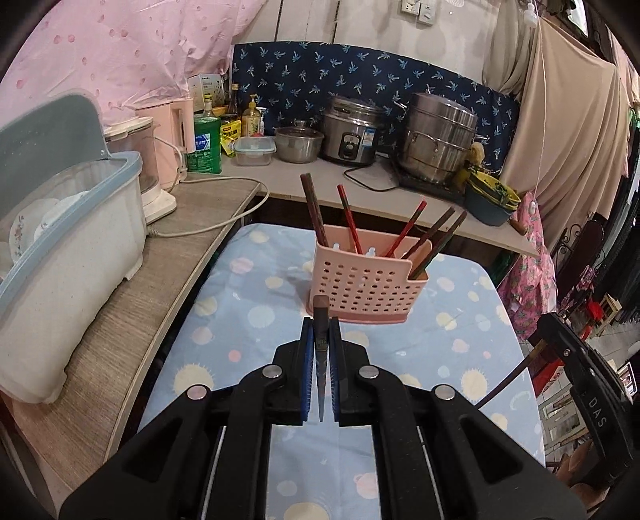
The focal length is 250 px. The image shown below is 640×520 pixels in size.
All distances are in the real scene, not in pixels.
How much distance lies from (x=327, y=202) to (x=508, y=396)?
640mm

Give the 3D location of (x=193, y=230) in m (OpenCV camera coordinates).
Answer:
(-0.255, -0.059, 0.446)

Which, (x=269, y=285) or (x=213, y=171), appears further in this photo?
(x=213, y=171)

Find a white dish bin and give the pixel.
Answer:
(68, 248)

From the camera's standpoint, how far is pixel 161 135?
0.457 meters

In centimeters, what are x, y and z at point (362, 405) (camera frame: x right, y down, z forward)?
(1.2, 4.4, 6.4)

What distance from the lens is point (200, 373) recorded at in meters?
0.300

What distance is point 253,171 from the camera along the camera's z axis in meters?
0.759

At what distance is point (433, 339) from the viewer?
398 mm

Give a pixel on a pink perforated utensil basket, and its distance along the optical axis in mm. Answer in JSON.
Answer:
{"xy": [366, 286], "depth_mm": 361}

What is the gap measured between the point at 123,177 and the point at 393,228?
2.323ft

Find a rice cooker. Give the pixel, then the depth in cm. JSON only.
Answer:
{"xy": [352, 136], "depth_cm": 81.8}

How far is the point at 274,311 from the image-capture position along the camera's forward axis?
407 mm

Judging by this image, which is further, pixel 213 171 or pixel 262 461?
pixel 213 171

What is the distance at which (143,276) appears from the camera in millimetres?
334

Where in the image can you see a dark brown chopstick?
(321,360)

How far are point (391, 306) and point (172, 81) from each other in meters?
0.930

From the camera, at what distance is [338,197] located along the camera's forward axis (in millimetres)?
692

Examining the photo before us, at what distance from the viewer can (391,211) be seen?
0.681m

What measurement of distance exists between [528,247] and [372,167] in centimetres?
73.8

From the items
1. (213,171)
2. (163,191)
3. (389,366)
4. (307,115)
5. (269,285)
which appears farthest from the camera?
(307,115)

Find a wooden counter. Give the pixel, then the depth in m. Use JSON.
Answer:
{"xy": [168, 256], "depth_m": 0.380}
